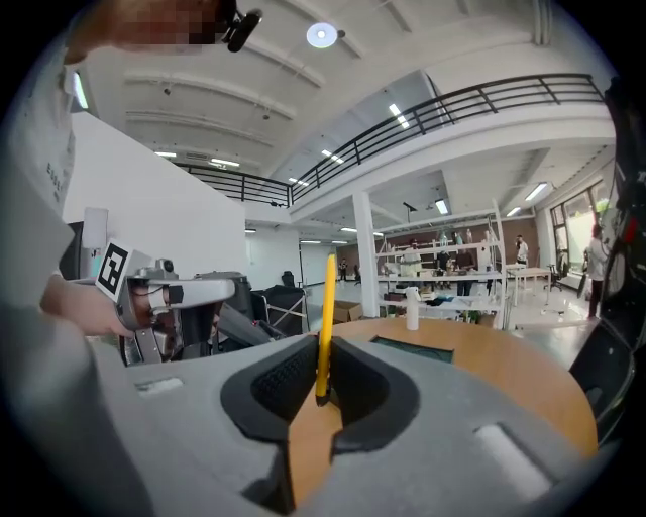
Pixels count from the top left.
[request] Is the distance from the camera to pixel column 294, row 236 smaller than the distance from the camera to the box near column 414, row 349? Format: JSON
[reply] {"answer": false}
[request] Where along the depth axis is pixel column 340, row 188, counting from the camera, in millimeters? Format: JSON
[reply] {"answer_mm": 2935}
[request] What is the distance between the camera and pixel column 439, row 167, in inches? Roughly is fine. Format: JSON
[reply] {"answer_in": 69}
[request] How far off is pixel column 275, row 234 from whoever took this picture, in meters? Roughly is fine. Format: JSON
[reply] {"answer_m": 5.24}
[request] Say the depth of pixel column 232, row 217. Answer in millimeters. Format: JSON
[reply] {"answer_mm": 1975}
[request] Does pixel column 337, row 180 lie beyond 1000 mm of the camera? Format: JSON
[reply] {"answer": true}
